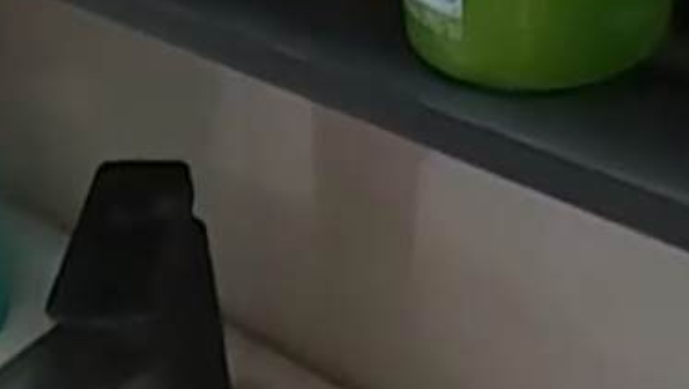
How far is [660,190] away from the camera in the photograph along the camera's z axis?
1.057 feet

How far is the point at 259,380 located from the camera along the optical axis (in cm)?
66.9

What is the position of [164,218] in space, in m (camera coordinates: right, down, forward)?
(-0.075, 0.010, 0.543)

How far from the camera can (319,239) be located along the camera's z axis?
2.226 ft

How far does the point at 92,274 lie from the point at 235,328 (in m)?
0.185

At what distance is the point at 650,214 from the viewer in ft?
1.064

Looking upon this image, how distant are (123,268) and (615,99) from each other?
0.234 metres

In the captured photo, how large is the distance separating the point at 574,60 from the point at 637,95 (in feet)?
0.067

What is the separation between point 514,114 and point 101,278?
0.220 m

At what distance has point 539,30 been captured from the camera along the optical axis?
1.143 ft

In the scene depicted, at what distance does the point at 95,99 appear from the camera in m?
0.759

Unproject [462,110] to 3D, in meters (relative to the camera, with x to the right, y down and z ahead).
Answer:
(0.031, -0.022, 0.354)

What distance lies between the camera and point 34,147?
772 millimetres

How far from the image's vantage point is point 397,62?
1.216 ft

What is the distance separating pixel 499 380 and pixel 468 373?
0.055 ft

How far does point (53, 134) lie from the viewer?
2.518 feet

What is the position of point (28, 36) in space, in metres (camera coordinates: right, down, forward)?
(-0.186, -0.093, 0.762)
